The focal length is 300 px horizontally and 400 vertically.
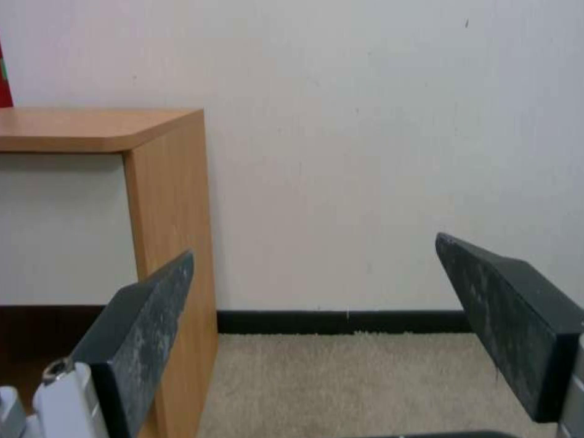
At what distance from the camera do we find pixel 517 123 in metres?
0.723

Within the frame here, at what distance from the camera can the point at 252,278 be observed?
32.15 inches

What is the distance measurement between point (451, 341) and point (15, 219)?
3.161 ft

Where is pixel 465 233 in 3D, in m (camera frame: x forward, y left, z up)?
(0.801, -0.467, -0.030)

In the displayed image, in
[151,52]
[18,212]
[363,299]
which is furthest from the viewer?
[363,299]

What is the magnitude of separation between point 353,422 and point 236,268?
39.7 cm

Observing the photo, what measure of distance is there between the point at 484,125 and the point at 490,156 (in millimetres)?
66

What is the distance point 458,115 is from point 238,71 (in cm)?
52.2

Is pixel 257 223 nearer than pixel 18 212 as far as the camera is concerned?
No

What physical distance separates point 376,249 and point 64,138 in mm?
691

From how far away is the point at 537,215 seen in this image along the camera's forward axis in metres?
0.796

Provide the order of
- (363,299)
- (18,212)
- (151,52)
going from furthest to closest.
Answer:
(363,299) → (151,52) → (18,212)

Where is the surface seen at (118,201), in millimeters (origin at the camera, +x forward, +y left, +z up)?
(357, 207, 15)

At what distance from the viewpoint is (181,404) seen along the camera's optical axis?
49.8 cm

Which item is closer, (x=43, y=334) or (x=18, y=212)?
(x=18, y=212)

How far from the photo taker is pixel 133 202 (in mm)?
356

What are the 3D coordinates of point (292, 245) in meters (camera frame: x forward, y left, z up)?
(0.792, -0.003, -0.052)

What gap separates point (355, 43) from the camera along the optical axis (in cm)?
65.9

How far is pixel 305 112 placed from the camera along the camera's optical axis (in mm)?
696

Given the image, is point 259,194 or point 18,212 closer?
point 18,212

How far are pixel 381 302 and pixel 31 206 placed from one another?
0.781 metres

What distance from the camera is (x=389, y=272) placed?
0.829 meters

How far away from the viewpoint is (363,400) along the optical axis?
679 mm
